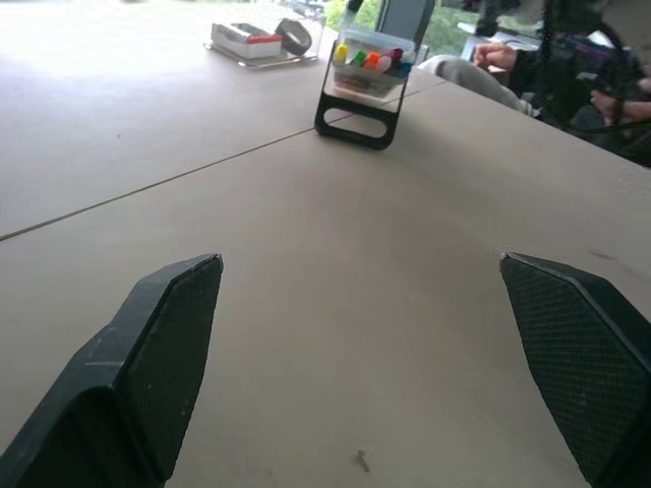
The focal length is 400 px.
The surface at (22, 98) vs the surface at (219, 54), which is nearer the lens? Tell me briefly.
The surface at (22, 98) is the nearer one.
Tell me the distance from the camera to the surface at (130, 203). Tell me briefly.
Close to 10.0 inches.
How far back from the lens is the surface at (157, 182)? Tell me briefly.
I'd say 10.9 inches.
